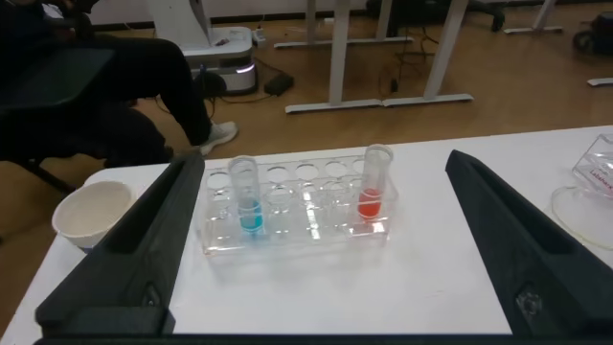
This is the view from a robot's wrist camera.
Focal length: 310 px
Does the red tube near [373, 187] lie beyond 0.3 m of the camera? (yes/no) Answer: yes
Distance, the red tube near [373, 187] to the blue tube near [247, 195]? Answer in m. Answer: 0.14 m
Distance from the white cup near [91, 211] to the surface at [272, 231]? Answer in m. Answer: 0.20 m
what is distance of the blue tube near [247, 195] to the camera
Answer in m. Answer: 0.33 m
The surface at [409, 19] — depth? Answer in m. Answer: 2.90 m
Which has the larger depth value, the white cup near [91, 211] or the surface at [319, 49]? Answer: the surface at [319, 49]
